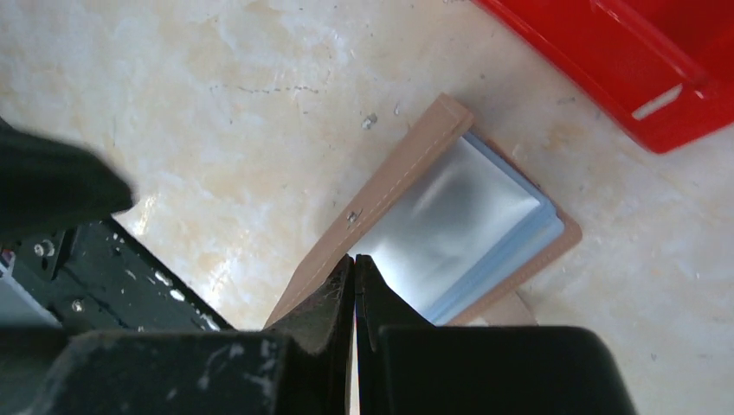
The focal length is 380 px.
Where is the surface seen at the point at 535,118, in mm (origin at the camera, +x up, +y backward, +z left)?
(39, -157, -71)

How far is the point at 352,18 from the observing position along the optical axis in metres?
0.17

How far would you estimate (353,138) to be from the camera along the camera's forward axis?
0.19 m

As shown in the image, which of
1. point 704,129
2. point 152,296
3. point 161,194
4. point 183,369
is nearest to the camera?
point 183,369

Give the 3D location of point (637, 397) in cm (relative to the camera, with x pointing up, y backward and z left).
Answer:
(-8.5, -16.8, -12.3)

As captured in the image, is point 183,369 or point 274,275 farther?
point 274,275

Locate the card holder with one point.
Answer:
(390, 191)

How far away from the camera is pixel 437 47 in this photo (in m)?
0.16

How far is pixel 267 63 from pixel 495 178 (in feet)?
0.42

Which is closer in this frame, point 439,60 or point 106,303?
point 439,60

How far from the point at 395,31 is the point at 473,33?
1.35 inches

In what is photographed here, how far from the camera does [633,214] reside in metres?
0.15

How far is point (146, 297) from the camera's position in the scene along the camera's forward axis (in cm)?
26.9

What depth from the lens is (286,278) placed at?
0.730ft

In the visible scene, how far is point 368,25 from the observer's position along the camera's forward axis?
0.17m

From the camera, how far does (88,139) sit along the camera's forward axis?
25.5cm

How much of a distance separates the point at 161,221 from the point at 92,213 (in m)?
0.20

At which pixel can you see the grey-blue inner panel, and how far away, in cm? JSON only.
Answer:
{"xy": [454, 220], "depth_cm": 17.0}

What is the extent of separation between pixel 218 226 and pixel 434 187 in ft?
0.46
